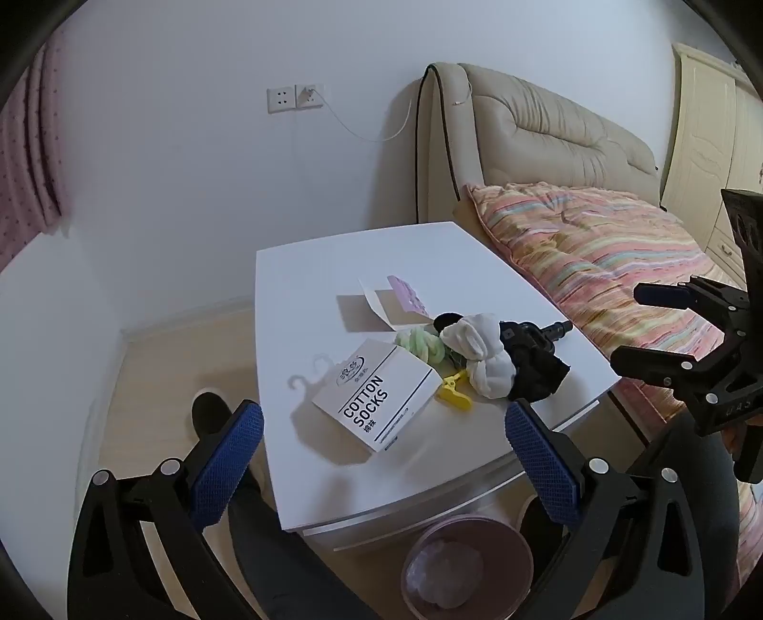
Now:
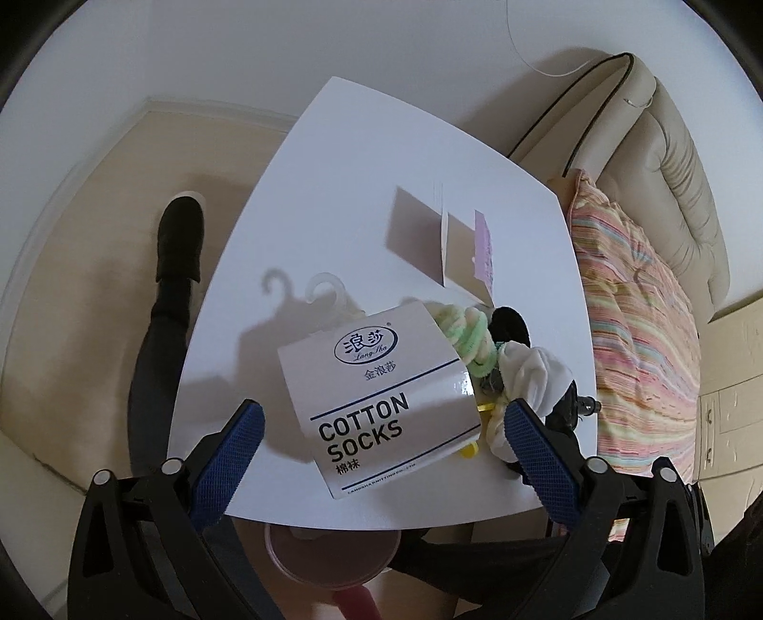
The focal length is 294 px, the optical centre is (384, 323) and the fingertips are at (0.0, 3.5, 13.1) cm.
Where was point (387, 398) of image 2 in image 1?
[369, 382]
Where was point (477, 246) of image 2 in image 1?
[399, 296]
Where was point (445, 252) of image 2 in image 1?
[383, 313]
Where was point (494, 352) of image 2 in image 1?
[438, 340]
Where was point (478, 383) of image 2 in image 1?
[449, 364]
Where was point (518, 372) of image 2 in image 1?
[457, 339]
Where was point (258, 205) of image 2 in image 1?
[262, 354]
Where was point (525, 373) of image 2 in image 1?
[461, 336]
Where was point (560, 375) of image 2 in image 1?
[483, 321]
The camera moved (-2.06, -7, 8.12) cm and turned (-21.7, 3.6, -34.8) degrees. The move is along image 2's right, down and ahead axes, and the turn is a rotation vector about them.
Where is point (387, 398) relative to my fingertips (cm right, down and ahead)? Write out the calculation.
Match in image 1: (369, 382)
Lens distortion: small
Without the rotation = (369, 382) rotated by (21.7, -3.6, 34.8) degrees = (353, 251)
Disparity in y = 251 - 398 = -147 px
Pixels from centre = 251 - 323 = -72 px
Depth = (focal length * move down - pixels from centre * move ahead) / disparity = (294 * (-7) - (-72) * 8.12) / (-147) = (-2058 - (-584.64)) / (-147) = -1473.36 / (-147) = 10.0 cm
Right of the camera = (x - centre x) * depth / focal length = (387 - 384) * 10.0 / 294 = 0.1 cm
Down from the camera = (y - centre y) * depth / focal length = (398 - 323) * 10.0 / 294 = 2.6 cm
Offset = (right, down, depth) - fingertips = (0.1, 2.6, 10.0) - (0.0, 3.5, 13.1) = (0.1, -0.9, -3.1) cm
Between the fingers? maybe
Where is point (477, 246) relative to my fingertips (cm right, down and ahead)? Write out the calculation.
Match in image 1: (399, 296)
Lens distortion: small
Without the rotation = (399, 296) rotated by (21.7, -3.6, 34.8) degrees = (431, 191)
Disparity in y = 191 - 246 = -55 px
Pixels from centre = 191 - 323 = -132 px
Depth = (focal length * move down - pixels from centre * move ahead) / disparity = (294 * (-7) - (-132) * 8.12) / (-55) = (-2058 - (-1071.84)) / (-55) = -986.16 / (-55) = 17.9 cm
Right of the camera: about 6.0 cm
Down from the camera: about -5.0 cm
Offset = (right, down, depth) - fingertips = (6.0, -5.0, 17.9) - (0.0, 3.5, 13.1) = (6.0, -8.5, 4.8) cm
Between the fingers? no
